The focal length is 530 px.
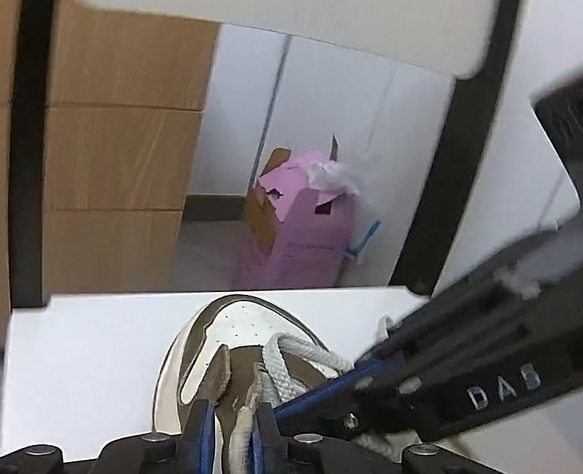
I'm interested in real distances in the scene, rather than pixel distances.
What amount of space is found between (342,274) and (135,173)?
1.416 ft

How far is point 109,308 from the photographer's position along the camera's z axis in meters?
0.327

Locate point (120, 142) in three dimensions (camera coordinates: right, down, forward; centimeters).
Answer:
(-20.7, -11.9, 61.7)

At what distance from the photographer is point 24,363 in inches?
10.42

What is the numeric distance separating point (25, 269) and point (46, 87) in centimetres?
11.4

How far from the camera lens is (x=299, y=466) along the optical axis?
0.322ft

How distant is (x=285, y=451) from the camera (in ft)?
0.342

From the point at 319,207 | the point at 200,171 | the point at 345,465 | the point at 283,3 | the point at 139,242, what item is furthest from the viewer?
the point at 200,171

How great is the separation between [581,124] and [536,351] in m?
0.098

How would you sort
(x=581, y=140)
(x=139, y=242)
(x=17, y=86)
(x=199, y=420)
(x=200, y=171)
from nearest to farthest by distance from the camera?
(x=199, y=420), (x=581, y=140), (x=17, y=86), (x=139, y=242), (x=200, y=171)

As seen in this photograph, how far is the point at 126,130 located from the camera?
61.1cm

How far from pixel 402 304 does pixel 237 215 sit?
91.2cm

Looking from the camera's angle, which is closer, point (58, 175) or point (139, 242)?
point (58, 175)

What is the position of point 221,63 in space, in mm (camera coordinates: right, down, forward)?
(-145, -380, 1106)

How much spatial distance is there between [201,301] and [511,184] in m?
0.448

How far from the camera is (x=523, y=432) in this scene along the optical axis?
32.6 centimetres

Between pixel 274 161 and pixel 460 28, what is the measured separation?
24.38 inches

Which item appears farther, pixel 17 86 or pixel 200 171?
pixel 200 171

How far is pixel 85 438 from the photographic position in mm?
235

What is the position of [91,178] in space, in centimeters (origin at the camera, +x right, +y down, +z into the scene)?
(-24.7, -7.6, 62.4)

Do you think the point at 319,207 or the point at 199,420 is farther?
the point at 319,207

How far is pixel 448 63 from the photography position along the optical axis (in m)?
0.362

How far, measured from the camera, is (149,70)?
0.584m
